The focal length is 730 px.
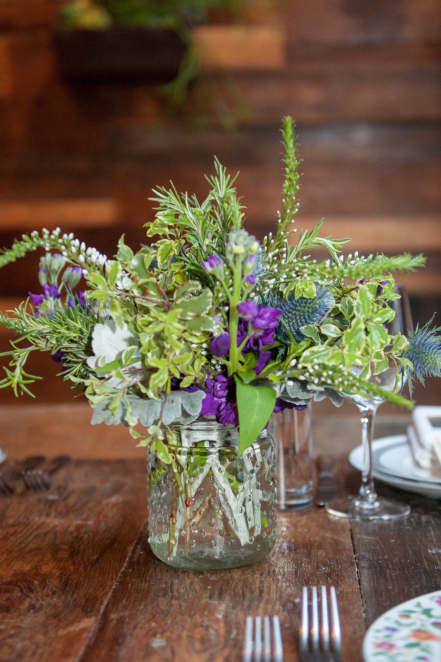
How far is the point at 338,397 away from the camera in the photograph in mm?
698

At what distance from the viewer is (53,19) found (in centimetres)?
226

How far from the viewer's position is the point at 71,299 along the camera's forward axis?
0.74 m

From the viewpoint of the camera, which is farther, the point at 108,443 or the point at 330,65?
the point at 330,65

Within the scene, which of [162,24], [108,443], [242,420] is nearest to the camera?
[242,420]

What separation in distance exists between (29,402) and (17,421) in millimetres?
1096

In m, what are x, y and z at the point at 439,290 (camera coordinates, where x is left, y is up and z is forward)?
(-0.70, 0.13, 2.33)

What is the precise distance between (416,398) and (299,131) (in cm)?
91

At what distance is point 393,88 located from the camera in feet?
7.46

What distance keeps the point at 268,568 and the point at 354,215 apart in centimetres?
177

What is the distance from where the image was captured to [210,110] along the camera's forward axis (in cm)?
230

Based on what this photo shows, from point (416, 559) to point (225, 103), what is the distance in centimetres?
184

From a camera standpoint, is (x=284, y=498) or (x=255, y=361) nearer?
(x=255, y=361)

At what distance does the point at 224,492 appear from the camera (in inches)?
26.6

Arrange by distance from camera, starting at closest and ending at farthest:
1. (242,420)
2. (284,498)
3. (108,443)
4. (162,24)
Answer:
1. (242,420)
2. (284,498)
3. (108,443)
4. (162,24)

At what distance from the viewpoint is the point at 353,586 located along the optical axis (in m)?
0.67

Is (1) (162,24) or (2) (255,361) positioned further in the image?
(1) (162,24)

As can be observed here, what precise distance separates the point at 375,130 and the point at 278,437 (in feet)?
5.45

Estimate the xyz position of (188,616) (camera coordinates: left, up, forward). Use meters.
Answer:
(0.03, -0.24, 0.61)

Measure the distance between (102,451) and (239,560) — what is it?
0.62m

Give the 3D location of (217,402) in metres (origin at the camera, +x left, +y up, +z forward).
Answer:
(0.00, -0.07, 0.66)

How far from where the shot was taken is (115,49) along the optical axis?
6.87ft

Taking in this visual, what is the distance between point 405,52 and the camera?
2264 mm
